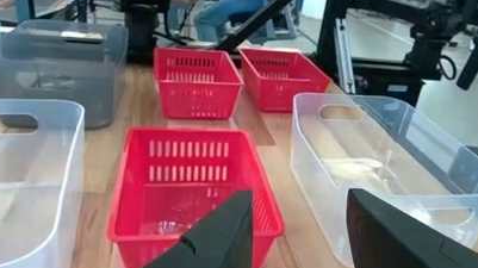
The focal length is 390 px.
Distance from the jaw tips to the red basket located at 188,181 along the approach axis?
About 0.255m
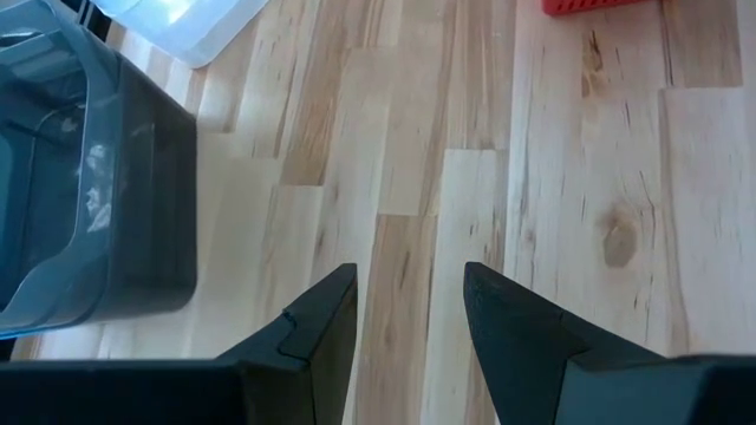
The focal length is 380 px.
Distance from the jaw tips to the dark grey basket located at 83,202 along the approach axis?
About 0.109m
